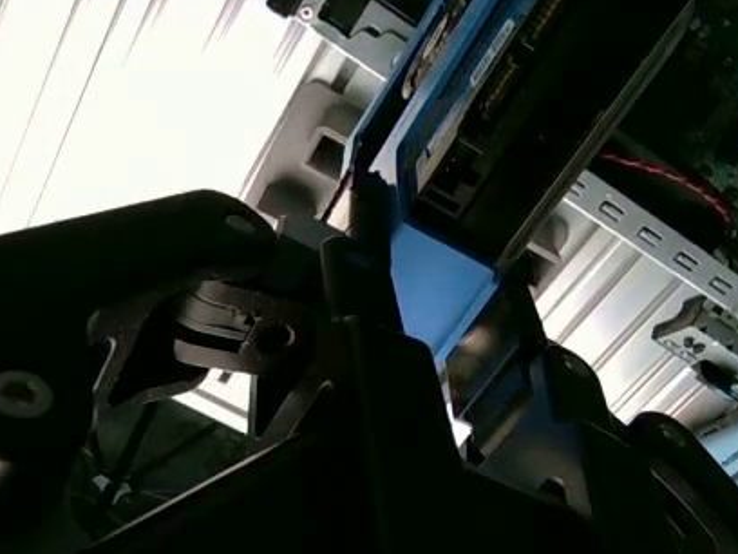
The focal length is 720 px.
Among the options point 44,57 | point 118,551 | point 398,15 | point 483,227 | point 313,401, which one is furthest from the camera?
point 44,57

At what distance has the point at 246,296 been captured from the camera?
4.08 inches

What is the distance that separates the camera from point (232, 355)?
4.23 inches

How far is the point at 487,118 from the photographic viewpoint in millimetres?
141

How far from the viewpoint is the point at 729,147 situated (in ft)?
1.463

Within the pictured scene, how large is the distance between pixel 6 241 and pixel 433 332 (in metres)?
0.087

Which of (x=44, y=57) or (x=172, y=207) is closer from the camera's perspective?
(x=172, y=207)

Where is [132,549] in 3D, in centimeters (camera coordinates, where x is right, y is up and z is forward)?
(-2.1, -2.4, 6.3)

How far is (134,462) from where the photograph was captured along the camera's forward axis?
139.9 cm

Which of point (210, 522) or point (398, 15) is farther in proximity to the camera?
point (398, 15)

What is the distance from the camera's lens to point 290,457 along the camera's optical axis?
7.9 cm

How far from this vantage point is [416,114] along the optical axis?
0.521ft

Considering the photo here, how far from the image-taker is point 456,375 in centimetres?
14.2

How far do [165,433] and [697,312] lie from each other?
1.323 metres

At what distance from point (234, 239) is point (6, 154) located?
46.0 centimetres

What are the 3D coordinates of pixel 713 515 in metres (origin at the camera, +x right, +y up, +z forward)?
(0.052, -0.036, 0.106)

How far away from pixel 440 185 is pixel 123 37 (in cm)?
37.4

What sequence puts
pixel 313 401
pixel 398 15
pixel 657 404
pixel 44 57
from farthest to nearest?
pixel 657 404 → pixel 44 57 → pixel 398 15 → pixel 313 401

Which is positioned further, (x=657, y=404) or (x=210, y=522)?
(x=657, y=404)

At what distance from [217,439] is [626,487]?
162.9cm

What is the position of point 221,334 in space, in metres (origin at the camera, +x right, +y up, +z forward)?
(-0.022, -0.008, 0.106)

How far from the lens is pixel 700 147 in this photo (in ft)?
1.473

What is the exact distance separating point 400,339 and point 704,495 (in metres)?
0.056
